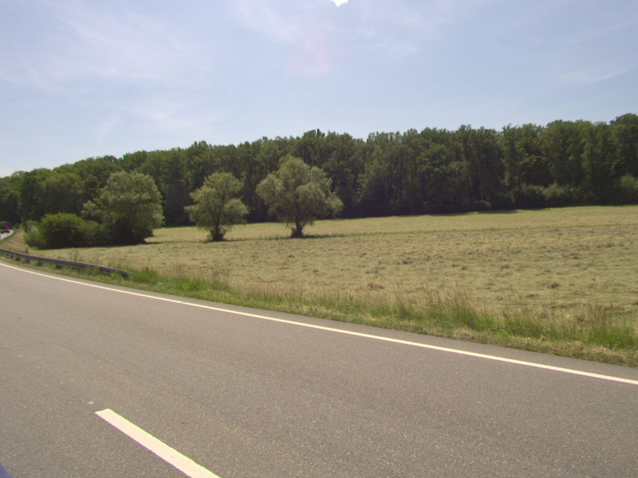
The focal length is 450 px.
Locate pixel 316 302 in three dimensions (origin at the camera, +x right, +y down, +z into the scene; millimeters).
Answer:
(-58, 1552, 11415)

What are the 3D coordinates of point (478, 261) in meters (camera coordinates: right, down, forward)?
(11.25, 1.54, 31.41)

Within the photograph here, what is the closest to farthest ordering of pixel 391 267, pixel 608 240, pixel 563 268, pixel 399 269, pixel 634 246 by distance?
pixel 563 268
pixel 399 269
pixel 391 267
pixel 634 246
pixel 608 240

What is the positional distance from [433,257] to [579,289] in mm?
20166

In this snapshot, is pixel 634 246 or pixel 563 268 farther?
pixel 634 246

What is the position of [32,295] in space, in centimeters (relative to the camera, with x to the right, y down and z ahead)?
(-812, 155, 1331)

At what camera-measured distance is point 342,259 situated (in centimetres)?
3978

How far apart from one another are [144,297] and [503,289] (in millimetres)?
14182

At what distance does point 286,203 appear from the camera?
79.3 metres

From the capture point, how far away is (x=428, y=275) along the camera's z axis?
81.6 ft

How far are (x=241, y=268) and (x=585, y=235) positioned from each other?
127 ft

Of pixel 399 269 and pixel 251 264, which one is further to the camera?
pixel 251 264

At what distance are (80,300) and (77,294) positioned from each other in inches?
71.3

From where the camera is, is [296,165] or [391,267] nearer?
[391,267]

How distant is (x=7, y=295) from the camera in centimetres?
1332

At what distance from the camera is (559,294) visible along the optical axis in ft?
56.2

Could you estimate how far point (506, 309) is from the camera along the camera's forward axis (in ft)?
25.5

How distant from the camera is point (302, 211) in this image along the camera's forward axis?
260 feet

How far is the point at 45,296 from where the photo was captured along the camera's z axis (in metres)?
13.2

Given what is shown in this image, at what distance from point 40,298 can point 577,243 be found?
4280 cm

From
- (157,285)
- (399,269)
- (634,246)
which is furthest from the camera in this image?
(634,246)

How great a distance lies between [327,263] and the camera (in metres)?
36.1

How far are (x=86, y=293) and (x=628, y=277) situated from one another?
21768mm
